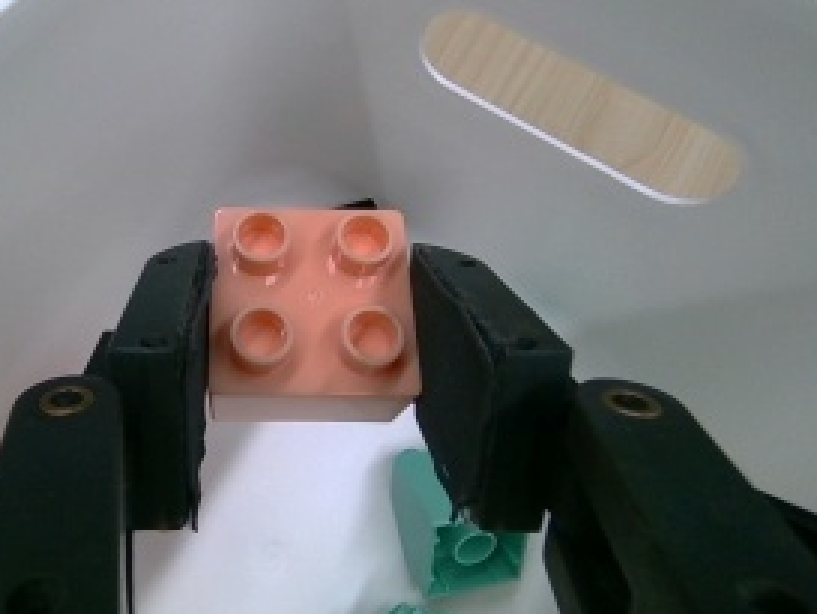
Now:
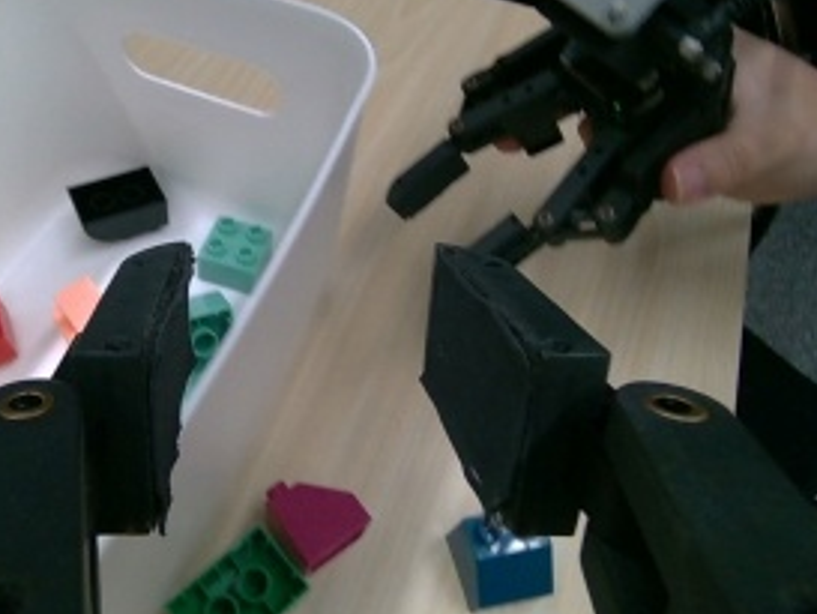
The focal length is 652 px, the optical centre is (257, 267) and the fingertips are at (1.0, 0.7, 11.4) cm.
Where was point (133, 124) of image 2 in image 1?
[378, 138]
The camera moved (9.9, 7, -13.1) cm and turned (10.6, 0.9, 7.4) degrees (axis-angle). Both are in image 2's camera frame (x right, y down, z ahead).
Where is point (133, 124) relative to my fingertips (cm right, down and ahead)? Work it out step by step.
Match in image 1: (378, 138)
Lens distortion: small
Without the rotation = (378, 138) rotated by (-10.6, -0.9, -7.4) degrees = (356, 247)
Disparity in x = 356 - 133 = 223 px
Pixels from centre = 356 - 257 = 99 px
Depth = (focal length * move right - pixels from centre * move ahead) / disparity = (652 * 9.9 - 99 * (-13.1)) / 223 = (6454.8 - (-1296.9)) / 223 = 7751.7 / 223 = 34.8 cm
Right of the camera = (x - centre x) * depth / focal length = (133 - 257) * 34.8 / 652 = -6.6 cm
Down from the camera = (y - centre y) * depth / focal length = (124 - 267) * 34.8 / 652 = -7.6 cm
Offset = (right, down, depth) - fingertips = (-6.6, -7.6, 34.8) - (1.0, 0.7, 11.4) = (-7.6, -8.3, 23.4) cm
Would closing now pinch that exact spot? no
